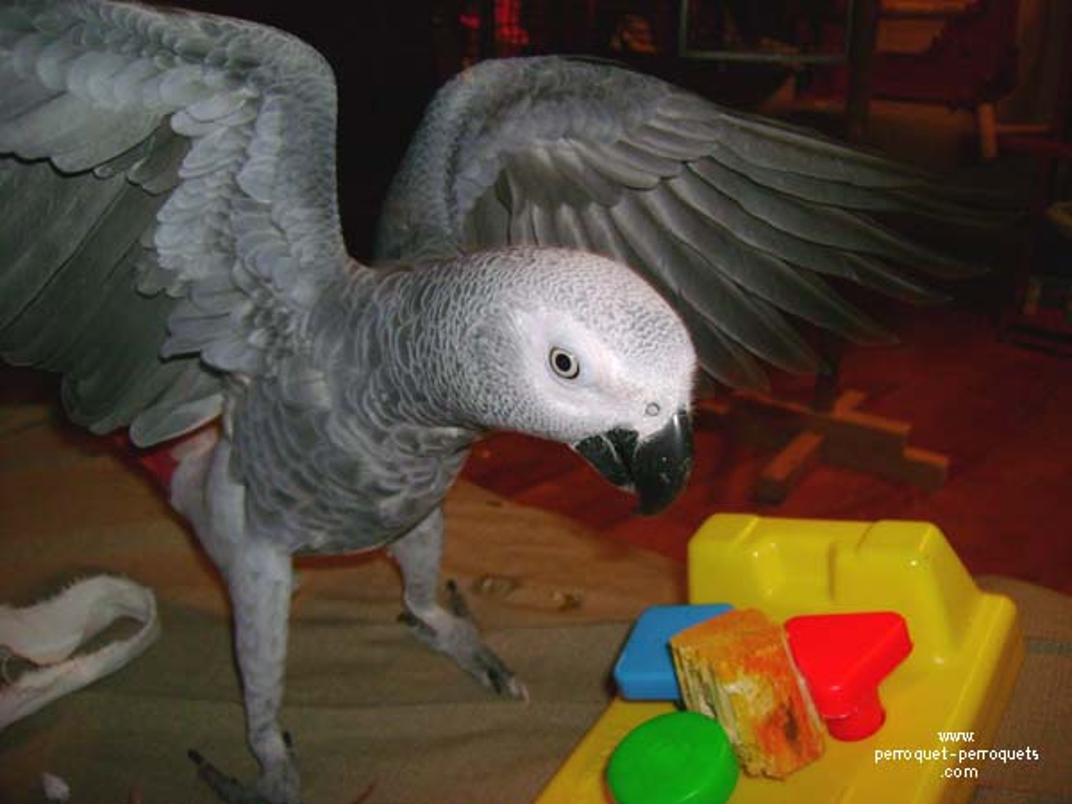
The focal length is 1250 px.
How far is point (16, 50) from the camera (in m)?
0.36
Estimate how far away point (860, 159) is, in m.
0.43
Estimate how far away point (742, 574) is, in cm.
43.8
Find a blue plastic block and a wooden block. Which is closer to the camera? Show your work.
Blue plastic block: pixel (654, 651), depth ≈ 40.7 cm
Wooden block: pixel (749, 690), depth ≈ 36.4 cm
Depths: 36.4 < 40.7
Closer to the camera: wooden block
